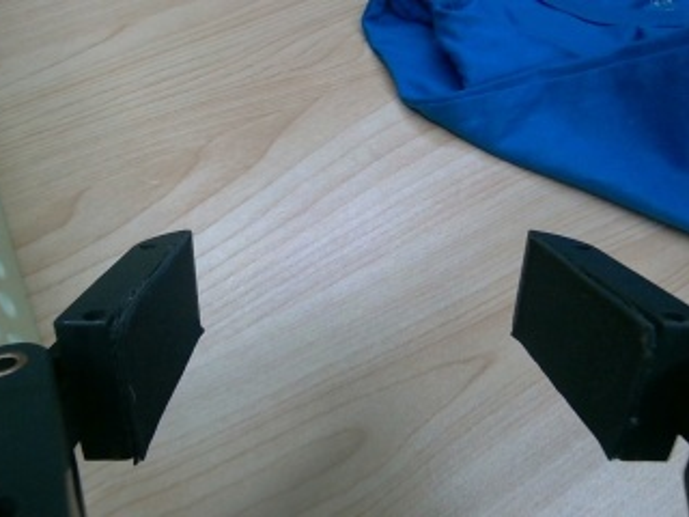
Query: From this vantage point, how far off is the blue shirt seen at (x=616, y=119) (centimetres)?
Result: 21.2 cm
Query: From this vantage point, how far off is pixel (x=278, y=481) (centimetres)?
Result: 13.3 cm
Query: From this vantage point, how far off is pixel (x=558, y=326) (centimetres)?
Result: 9.2 cm
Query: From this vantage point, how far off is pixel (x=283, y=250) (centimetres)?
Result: 17.2 cm
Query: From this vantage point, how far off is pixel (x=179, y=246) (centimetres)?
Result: 9.3 cm
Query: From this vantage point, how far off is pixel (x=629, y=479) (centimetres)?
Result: 14.0 cm
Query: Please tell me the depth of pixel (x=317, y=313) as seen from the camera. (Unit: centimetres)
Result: 16.0 cm
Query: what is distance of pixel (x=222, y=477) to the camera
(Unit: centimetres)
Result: 13.3 cm
